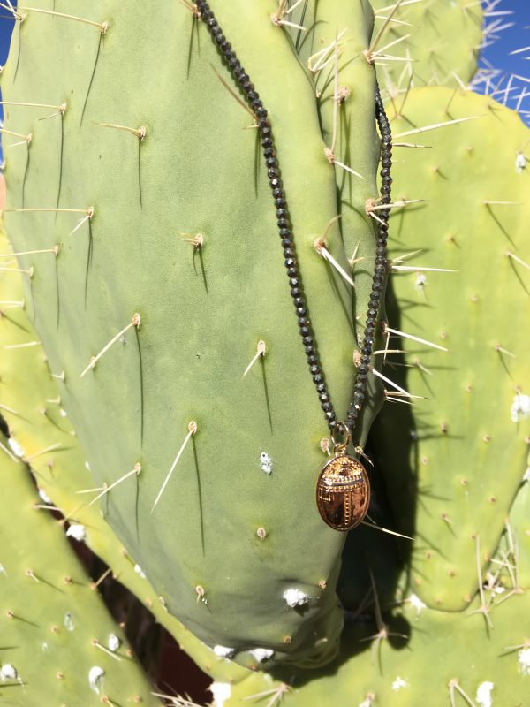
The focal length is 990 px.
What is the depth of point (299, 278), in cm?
30.0
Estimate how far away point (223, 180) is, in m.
0.303
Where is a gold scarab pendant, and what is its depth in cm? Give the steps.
Location: (343, 490)
Edge pixels: (343, 444), (343, 529)
Size in pixels = 529 − 444 = 85 px
Actual size ≈ 2.7 cm
Distance from the camera = focal length × actual size ÷ size in pixels = 990 × 2.7 ÷ 85 = 31.4 cm
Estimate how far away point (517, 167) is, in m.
0.413
